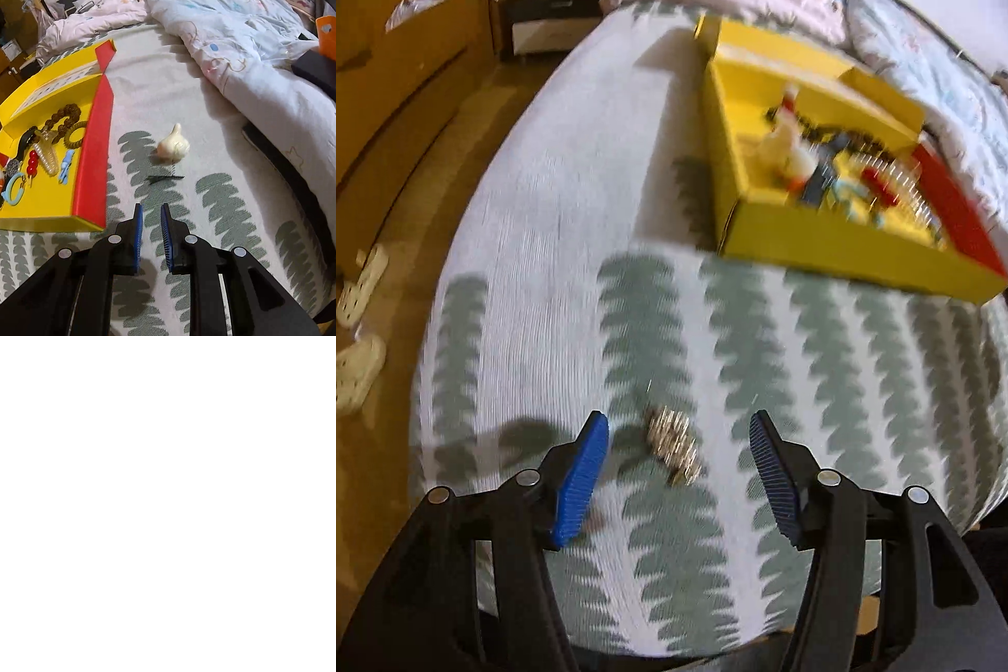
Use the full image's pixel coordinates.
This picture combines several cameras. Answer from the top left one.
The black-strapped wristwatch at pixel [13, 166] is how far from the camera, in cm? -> 24.5
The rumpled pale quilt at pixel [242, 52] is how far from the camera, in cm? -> 21.4
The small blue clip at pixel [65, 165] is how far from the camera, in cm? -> 20.8
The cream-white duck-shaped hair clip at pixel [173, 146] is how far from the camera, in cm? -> 17.1
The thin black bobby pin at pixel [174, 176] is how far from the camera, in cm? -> 18.3
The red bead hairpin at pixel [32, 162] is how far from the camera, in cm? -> 22.8
